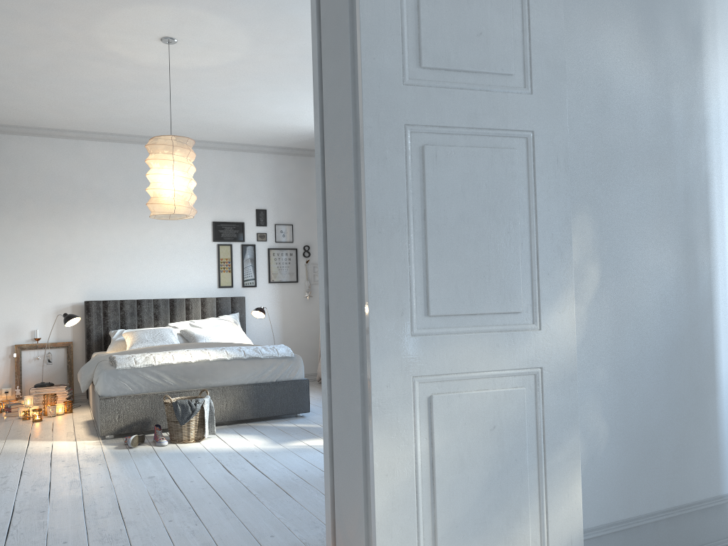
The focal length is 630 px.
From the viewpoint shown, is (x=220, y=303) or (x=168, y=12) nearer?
(x=168, y=12)

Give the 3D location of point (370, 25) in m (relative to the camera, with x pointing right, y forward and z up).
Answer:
(0.02, 1.78, 0.73)

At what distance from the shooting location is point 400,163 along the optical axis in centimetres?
179

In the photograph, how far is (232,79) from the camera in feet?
17.0

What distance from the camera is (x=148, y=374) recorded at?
4.78m

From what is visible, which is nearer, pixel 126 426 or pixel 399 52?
pixel 399 52

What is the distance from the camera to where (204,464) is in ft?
12.8

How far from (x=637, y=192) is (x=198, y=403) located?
10.7ft

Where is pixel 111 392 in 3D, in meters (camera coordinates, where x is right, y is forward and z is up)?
(-1.87, 4.67, -0.80)

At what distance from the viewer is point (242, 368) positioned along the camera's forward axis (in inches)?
200

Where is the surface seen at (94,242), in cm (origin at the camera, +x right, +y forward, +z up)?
(-285, 668, 44)

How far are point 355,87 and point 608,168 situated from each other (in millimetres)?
1012

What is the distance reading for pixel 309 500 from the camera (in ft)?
10.2

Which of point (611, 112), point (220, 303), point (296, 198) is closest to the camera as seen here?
point (611, 112)

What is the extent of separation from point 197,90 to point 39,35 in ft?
4.61

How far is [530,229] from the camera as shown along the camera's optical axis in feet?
6.28

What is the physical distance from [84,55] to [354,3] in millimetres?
3516

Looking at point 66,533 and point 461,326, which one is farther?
point 66,533

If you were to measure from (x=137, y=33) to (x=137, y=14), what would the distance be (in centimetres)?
29

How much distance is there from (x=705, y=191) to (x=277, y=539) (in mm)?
2231

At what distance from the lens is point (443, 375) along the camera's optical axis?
181 centimetres

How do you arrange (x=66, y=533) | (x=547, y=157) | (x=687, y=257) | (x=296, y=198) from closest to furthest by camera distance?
(x=547, y=157), (x=687, y=257), (x=66, y=533), (x=296, y=198)

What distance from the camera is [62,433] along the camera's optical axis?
4.96 m
